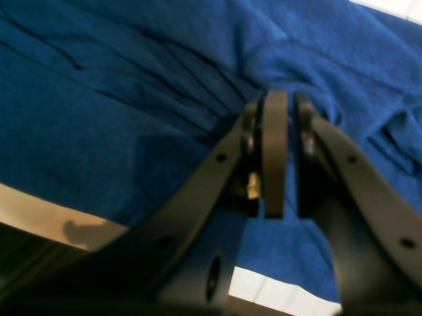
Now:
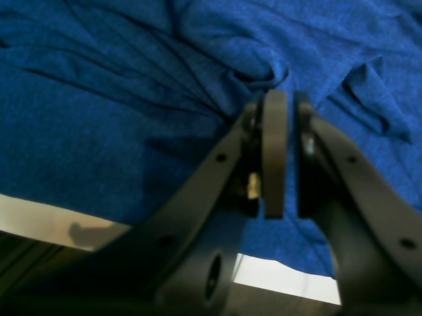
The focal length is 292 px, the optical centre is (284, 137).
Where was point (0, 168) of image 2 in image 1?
[53, 179]
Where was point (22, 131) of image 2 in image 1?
[80, 147]
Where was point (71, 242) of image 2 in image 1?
hidden
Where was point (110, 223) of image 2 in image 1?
hidden
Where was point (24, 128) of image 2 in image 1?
[83, 143]
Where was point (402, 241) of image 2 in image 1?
on the gripper
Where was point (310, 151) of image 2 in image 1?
on the gripper
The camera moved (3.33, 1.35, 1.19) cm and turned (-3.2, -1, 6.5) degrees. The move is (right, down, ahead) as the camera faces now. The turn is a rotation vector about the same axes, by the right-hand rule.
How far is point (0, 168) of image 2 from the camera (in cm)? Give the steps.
Match in image 1: (53, 179)
Lens distortion: small
Without the rotation = (53, 179) rotated by (3.2, 1, -6.5) degrees = (68, 187)
Disparity in x = 68 - 0 = 68 px
Pixels from centre = 68 - 284 = -216 px
Depth = (focal length · move right - pixels from centre · move ahead) / disparity = (292 · 3.33 - (-216) · 1.19) / 68 = (972.36 - (-257.04)) / 68 = 1229.4 / 68 = 18.1 cm
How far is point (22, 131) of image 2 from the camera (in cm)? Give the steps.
Match in image 1: (80, 147)
Lens distortion: small
Without the rotation = (80, 147) rotated by (3.2, 1, -6.5) degrees = (89, 153)
Disparity in x = 89 - 22 = 67 px
Pixels from centre = 89 - 284 = -195 px
Depth = (focal length · move right - pixels from centre · move ahead) / disparity = (292 · 3.33 - (-195) · 1.19) / 67 = (972.36 - (-232.05)) / 67 = 1204.41 / 67 = 18.0 cm
